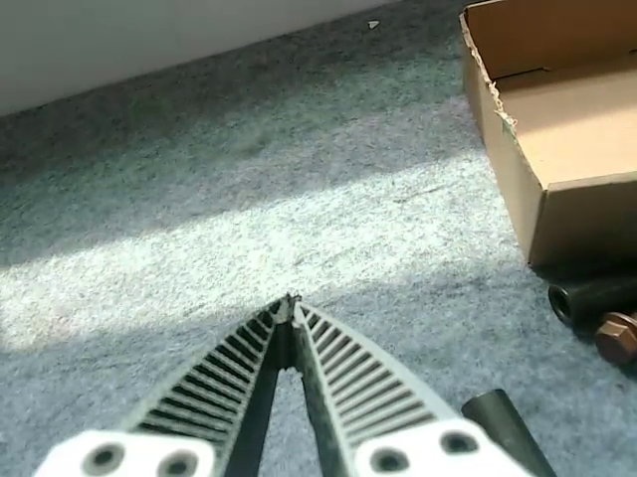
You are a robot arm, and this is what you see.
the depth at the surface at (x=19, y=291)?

Approximately 0.284 metres.

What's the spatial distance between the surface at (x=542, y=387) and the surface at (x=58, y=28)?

The distance is about 0.455 metres.

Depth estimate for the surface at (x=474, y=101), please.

Close to 0.270 metres.

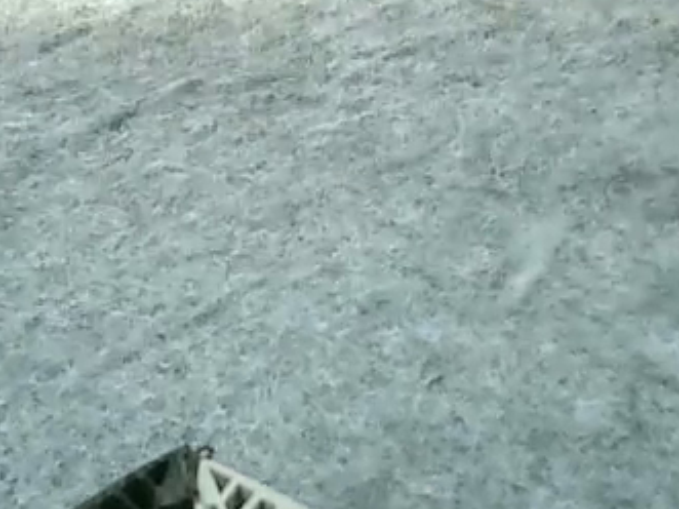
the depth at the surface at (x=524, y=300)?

Approximately 0.169 metres.

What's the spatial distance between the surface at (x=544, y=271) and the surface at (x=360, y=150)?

The distance is about 0.043 metres.

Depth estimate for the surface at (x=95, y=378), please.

Close to 0.173 metres.

